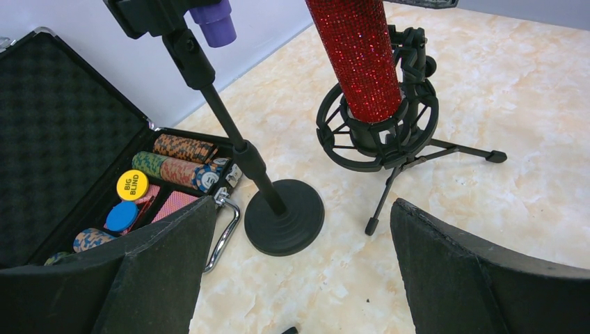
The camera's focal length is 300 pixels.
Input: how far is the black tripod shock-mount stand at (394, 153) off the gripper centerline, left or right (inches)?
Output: Roughly 2.9 in to the right for the black tripod shock-mount stand at (394, 153).
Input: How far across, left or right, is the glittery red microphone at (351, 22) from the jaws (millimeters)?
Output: Looks like 29 mm to the right.
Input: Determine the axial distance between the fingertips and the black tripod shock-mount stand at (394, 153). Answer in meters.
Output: 0.078 m from the fingertips.
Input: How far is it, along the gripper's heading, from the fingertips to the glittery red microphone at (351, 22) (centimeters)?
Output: 9.0 cm forward.
